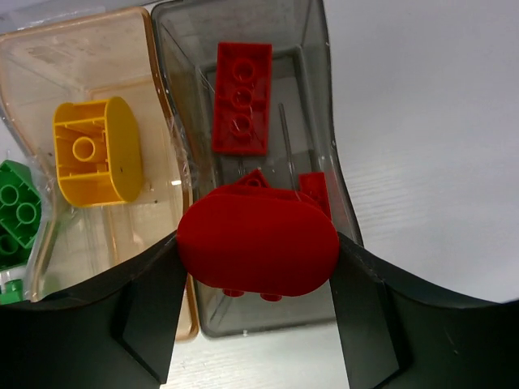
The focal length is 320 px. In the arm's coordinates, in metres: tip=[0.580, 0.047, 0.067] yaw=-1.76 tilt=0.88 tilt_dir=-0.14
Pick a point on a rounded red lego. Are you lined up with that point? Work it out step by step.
Rounded red lego: pixel (258, 241)
Spot straight below the gripper: (256, 237)
Gap right in the image ≈ 0.003 m
Gap up in the image ≈ 0.003 m
Image right, in the arm's axes = (cos(yaw), sin(yaw)) = (cos(-1.76), sin(-1.76)) = (-0.188, -0.982)
Image up, in the arm's axes = (-sin(yaw), cos(yaw)) = (0.982, -0.188)
Move = gap right × image right + gap up × image up = 0.003 × (-0.188, -0.982) + 0.003 × (0.982, -0.188) = (0.002, -0.004) m
Target = tip + move = (0.580, 0.047) + (0.002, -0.004) = (0.582, 0.043) m
Length of the move = √(0.002² + (-0.004)²) = 0.004 m
Lined up (within 0.02 m)? 0.004 < 0.02, so yes
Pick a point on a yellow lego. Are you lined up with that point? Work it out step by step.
Yellow lego: pixel (97, 150)
Spot straight below the gripper: (256, 237)
Gap right in the image ≈ -0.088 m
Gap up in the image ≈ 0.045 m
Image right, in the arm's axes = (cos(yaw), sin(yaw)) = (cos(-1.76), sin(-1.76)) = (-0.188, -0.982)
Image up, in the arm's axes = (-sin(yaw), cos(yaw)) = (0.982, -0.188)
Move = gap right × image right + gap up × image up = -0.088 × (-0.188, -0.982) + 0.045 × (0.982, -0.188) = (0.061, 0.078) m
Target = tip + move = (0.580, 0.047) + (0.061, 0.078) = (0.641, 0.125) m
Length of the move = √(0.061² + 0.078²) = 0.099 m
Lined up (within 0.02 m)? 0.099 ≥ 0.02, so no
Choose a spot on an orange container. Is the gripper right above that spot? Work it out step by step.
Orange container: pixel (97, 65)
Spot straight below the gripper: (256, 237)
Gap right in the image ≈ -0.097 m
Gap up in the image ≈ 0.099 m
Image right, in the arm's axes = (cos(yaw), sin(yaw)) = (cos(-1.76), sin(-1.76)) = (-0.188, -0.982)
Image up, in the arm's axes = (-sin(yaw), cos(yaw)) = (0.982, -0.188)
Move = gap right × image right + gap up × image up = -0.097 × (-0.188, -0.982) + 0.099 × (0.982, -0.188) = (0.115, 0.077) m
Target = tip + move = (0.580, 0.047) + (0.115, 0.077) = (0.695, 0.124) m
Length of the move = √(0.115² + 0.077²) = 0.138 m
Lined up (within 0.02 m)? 0.138 ≥ 0.02, so no
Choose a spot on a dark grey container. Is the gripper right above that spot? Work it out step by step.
Dark grey container: pixel (324, 121)
Spot straight below the gripper: (256, 237)
Gap right in the image ≈ 0.039 m
Gap up in the image ≈ 0.068 m
Image right, in the arm's axes = (cos(yaw), sin(yaw)) = (cos(-1.76), sin(-1.76)) = (-0.188, -0.982)
Image up, in the arm's axes = (-sin(yaw), cos(yaw)) = (0.982, -0.188)
Move = gap right × image right + gap up × image up = 0.039 × (-0.188, -0.982) + 0.068 × (0.982, -0.188) = (0.059, -0.051) m
Target = tip + move = (0.580, 0.047) + (0.059, -0.051) = (0.639, -0.004) m
Length of the move = √(0.059² + (-0.051)²) = 0.078 m
Lined up (within 0.02 m)? 0.078 ≥ 0.02, so no
